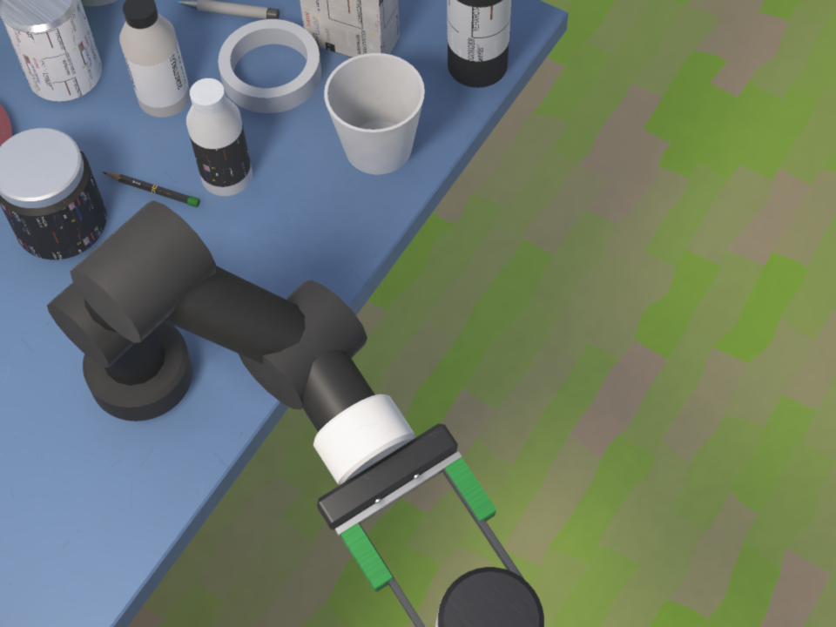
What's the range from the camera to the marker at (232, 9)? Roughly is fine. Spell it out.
One hundred forty-two centimetres.
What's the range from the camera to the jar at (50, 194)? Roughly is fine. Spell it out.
One hundred twenty-one centimetres.
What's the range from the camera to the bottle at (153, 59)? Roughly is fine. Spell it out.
One hundred twenty-nine centimetres.
